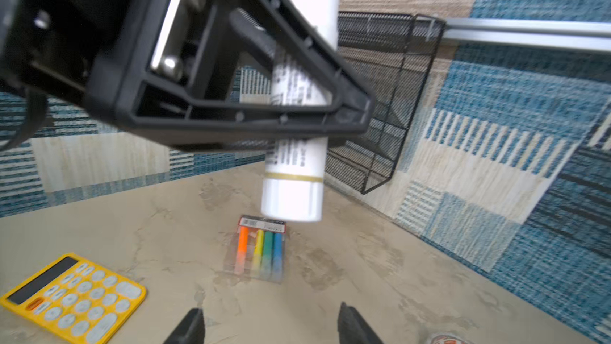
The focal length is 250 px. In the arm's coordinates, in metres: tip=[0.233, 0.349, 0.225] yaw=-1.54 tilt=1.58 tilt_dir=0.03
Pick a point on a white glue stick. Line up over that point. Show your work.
White glue stick: pixel (294, 176)
Going straight down, the gripper lands: below the image
Gap right in the image ≈ 0.003 m
Gap up in the image ≈ 0.020 m
Image right, in the arm's axes = (cos(yaw), sin(yaw)) = (cos(-1.54), sin(-1.54)) = (0.031, -1.000)
Image up, in the arm's axes = (-sin(yaw), cos(yaw)) = (1.000, 0.031)
Move = gap right * image right + gap up * image up = 0.003 * (0.031, -1.000) + 0.020 * (1.000, 0.031) = (0.020, -0.002) m
Target = tip + move = (0.233, 0.349) + (0.020, -0.002) = (0.253, 0.347) m
Distance to move = sqrt(0.020^2 + (-0.002)^2) = 0.02010 m
Lined up before the move (within 0.02 m)? 0.02010 >= 0.02, so no
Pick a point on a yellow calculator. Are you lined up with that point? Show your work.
Yellow calculator: pixel (79, 300)
Going straight down, the gripper lands: below the image
Gap right in the image ≈ -0.210 m
Gap up in the image ≈ 0.152 m
Image right, in the arm's axes = (cos(yaw), sin(yaw)) = (cos(-1.54), sin(-1.54)) = (0.031, -1.000)
Image up, in the arm's axes = (-sin(yaw), cos(yaw)) = (1.000, 0.031)
Move = gap right * image right + gap up * image up = -0.210 * (0.031, -1.000) + 0.152 * (1.000, 0.031) = (0.145, 0.215) m
Target = tip + move = (0.233, 0.349) + (0.145, 0.215) = (0.378, 0.564) m
Distance to move = sqrt(0.145^2 + 0.215^2) = 0.259 m
Lined up (within 0.02 m)? 0.259 >= 0.02, so no
